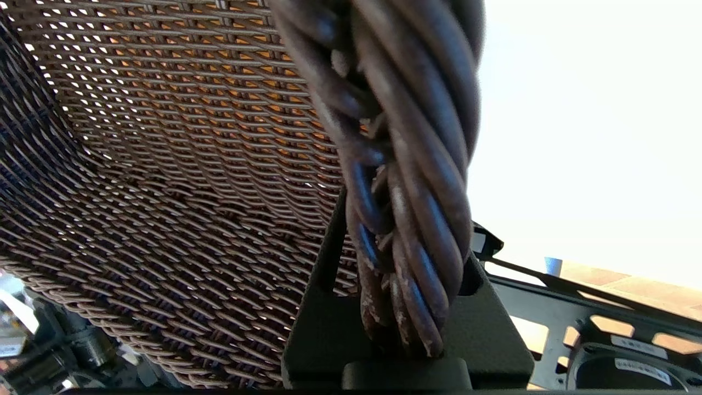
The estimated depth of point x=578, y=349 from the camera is 13.3 inches.
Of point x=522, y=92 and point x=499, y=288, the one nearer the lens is point x=522, y=92.
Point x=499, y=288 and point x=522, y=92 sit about 7.7 inches from each other.
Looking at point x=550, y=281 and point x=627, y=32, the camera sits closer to point x=627, y=32.
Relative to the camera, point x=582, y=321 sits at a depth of 13.3 inches.
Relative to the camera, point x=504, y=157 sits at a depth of 12.8 inches.
